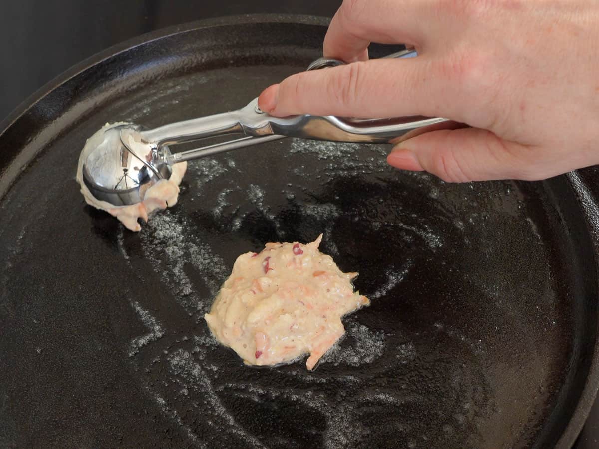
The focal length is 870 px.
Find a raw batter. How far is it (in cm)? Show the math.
Location: (284, 305)
Edges: (209, 327), (357, 275)
Apparent size = √((357 − 209)² + (327 − 275)²) = 157 px
Real size ≈ 7.0 cm
Depth = focal length × real size / apparent size = 870 × 7.0 / 157 = 38.8 cm
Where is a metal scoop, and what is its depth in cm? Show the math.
Location: (154, 157)
Edges: (83, 166), (442, 118)
Apparent size = √((442 − 83)² + (166 − 118)²) = 362 px
Real size ≈ 16.9 cm
Depth = focal length × real size / apparent size = 870 × 16.9 / 362 = 40.6 cm
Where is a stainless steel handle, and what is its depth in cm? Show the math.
Location: (282, 126)
Edges: (143, 138), (445, 119)
Apparent size = √((445 − 143)² + (138 − 119)²) = 303 px
Real size ≈ 13.4 cm
Depth = focal length × real size / apparent size = 870 × 13.4 / 303 = 38.5 cm
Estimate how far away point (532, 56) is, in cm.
32.9
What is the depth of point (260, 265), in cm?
40.3
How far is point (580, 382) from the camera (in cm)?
37.5
